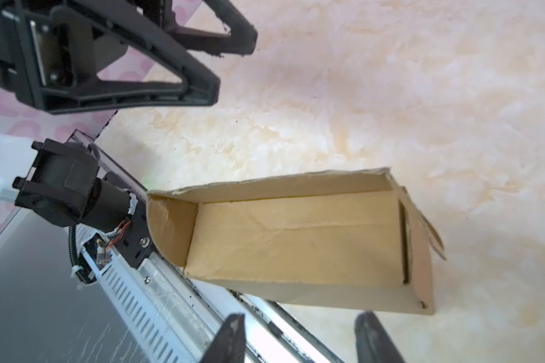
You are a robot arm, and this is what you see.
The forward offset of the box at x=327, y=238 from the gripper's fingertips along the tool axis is 8.2 cm.
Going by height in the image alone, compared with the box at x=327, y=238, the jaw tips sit lower.
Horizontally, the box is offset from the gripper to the right.
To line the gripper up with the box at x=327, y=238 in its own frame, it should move 1.6 cm to the right and 3.8 cm down.
